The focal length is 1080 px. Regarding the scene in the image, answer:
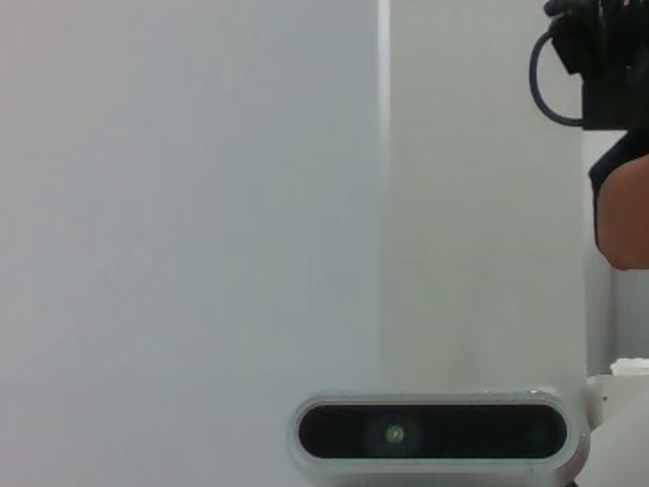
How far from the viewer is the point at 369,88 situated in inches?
32.47

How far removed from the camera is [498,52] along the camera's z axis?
1.972 meters

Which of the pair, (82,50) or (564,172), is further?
(564,172)

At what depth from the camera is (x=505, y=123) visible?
76.79 inches

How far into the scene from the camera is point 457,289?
6.156 ft

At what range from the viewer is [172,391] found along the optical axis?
782mm

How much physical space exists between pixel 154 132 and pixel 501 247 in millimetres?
1172

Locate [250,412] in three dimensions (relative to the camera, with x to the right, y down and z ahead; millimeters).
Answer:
(-53, 122, 777)

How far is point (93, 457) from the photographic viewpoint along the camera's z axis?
30.53 inches

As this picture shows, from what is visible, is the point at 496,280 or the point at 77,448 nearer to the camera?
the point at 77,448

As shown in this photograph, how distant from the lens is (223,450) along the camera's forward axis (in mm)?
773

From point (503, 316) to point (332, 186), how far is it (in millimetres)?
1123

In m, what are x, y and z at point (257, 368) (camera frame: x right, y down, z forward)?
(-0.048, 0.090, 0.784)

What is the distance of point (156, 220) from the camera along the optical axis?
0.807 meters

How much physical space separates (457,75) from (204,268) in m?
1.243

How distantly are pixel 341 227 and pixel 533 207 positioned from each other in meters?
1.180

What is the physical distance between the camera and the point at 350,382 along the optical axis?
2.560 feet

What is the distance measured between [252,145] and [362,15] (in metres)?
0.131

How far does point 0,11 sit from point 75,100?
86 mm

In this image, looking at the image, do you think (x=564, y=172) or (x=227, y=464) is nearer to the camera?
(x=227, y=464)

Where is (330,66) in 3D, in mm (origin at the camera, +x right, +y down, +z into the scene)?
(5, -133, 828)
